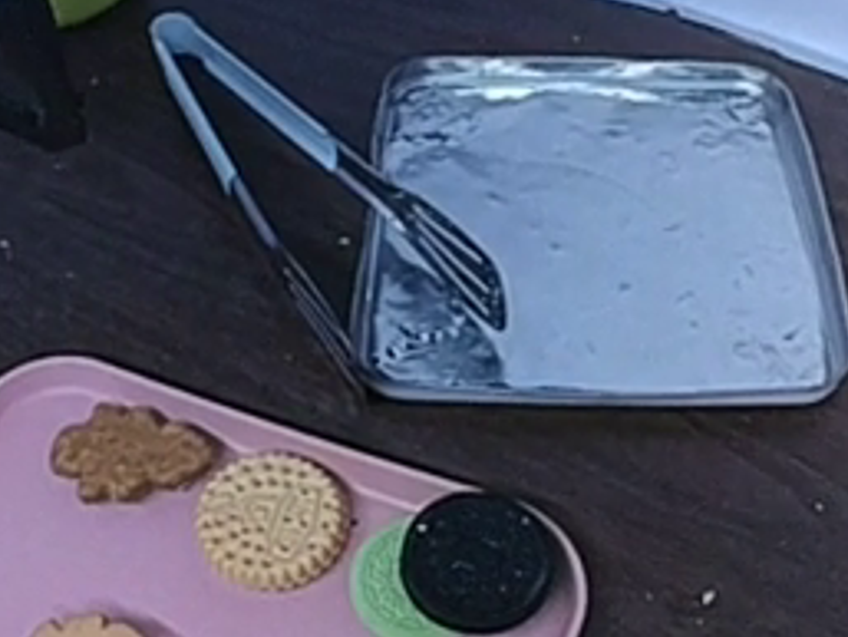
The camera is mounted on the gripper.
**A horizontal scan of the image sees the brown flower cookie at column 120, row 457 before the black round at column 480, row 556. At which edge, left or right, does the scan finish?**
right

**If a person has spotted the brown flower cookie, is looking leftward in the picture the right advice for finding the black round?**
no

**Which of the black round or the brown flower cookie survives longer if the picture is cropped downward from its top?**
the black round

